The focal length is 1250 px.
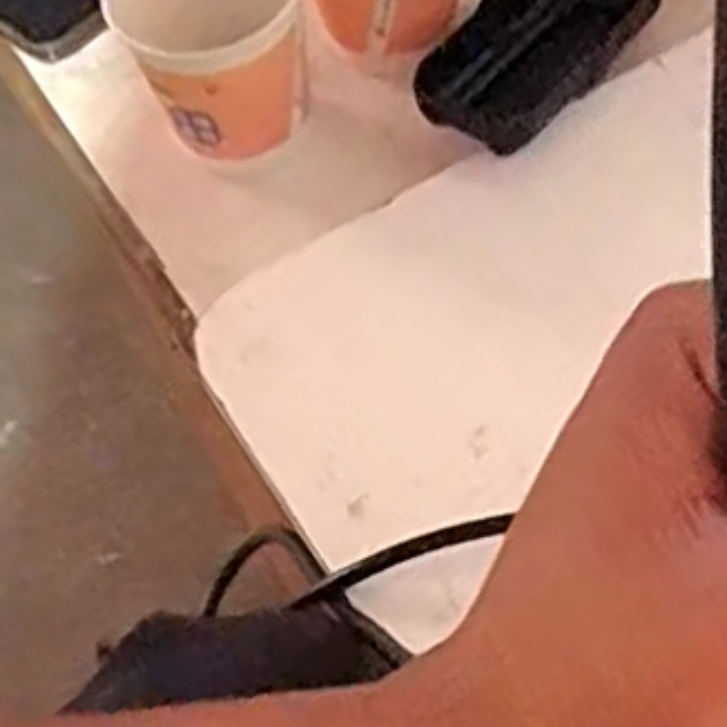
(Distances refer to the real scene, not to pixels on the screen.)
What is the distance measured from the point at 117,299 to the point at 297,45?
33.90 inches

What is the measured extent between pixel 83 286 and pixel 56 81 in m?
0.805

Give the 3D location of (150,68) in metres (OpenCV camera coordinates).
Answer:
(-0.073, -0.102, 0.449)

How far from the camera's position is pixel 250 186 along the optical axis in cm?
49.2

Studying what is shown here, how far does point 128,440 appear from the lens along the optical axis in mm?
1206

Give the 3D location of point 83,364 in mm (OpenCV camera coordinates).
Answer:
(-278, 2, 1279)

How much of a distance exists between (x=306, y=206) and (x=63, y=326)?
0.857m

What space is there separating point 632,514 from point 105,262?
3.924ft

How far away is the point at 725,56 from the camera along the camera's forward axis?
0.433 feet

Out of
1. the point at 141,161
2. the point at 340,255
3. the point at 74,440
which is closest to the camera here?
the point at 340,255

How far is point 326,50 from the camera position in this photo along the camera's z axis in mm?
486

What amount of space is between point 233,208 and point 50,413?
818 millimetres

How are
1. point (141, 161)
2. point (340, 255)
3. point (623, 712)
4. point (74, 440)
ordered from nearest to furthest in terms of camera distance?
point (623, 712), point (340, 255), point (141, 161), point (74, 440)

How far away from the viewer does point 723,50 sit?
0.430 feet

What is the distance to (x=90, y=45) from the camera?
539 millimetres

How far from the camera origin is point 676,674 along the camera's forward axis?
0.498 feet

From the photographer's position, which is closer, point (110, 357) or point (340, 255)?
point (340, 255)

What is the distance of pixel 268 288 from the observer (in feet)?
1.472

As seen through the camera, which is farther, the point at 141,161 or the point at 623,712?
the point at 141,161

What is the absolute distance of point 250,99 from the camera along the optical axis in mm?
463

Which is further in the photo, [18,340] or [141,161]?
[18,340]

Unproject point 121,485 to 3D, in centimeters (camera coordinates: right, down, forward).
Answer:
(-22.8, 11.6, 120.6)
